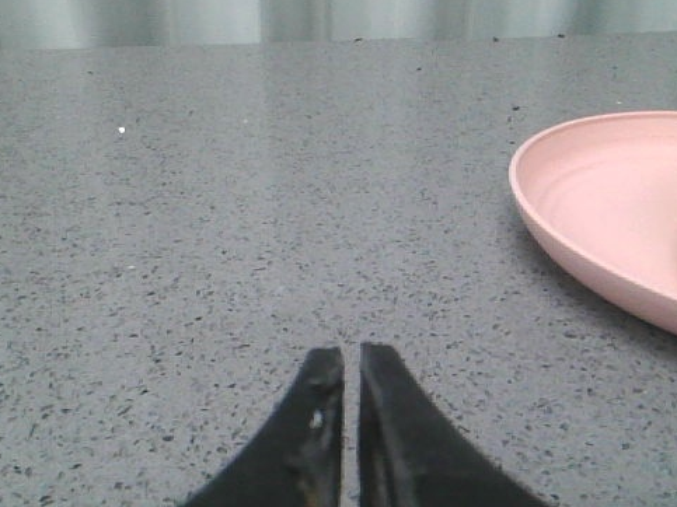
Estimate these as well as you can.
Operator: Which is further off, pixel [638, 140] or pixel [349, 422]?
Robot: Pixel [638, 140]
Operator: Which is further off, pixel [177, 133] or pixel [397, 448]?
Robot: Pixel [177, 133]
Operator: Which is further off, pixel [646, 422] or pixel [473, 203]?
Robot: Pixel [473, 203]
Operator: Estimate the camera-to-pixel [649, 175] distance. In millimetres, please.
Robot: 328mm
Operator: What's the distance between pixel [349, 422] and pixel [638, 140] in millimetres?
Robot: 288mm
